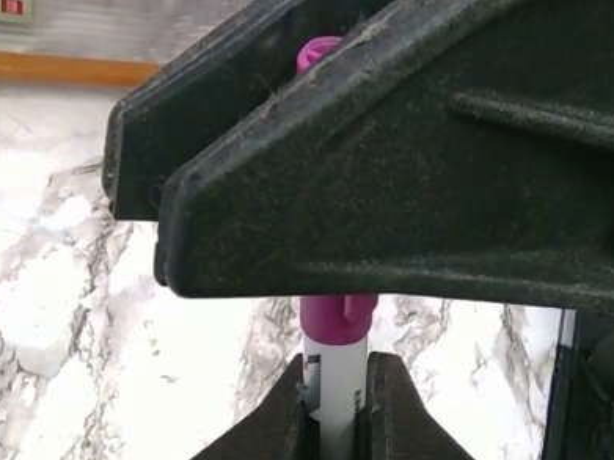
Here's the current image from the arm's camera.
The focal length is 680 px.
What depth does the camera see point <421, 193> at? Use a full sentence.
The range from the camera to point <421, 193> is 82mm.
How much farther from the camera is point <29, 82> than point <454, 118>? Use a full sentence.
Taking point <454, 118> as the reference, point <29, 82> is farther away by 407mm.
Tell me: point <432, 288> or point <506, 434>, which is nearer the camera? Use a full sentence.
Of point <506, 434> and point <432, 288>, the one nearer the lens is point <432, 288>.
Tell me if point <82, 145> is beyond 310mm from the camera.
yes
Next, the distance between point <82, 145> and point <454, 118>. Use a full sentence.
The estimated distance from point <454, 118> to point <82, 145> is 428mm.
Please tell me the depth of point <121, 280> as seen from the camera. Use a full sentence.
In this image, the depth of point <121, 280> is roughly 426mm.
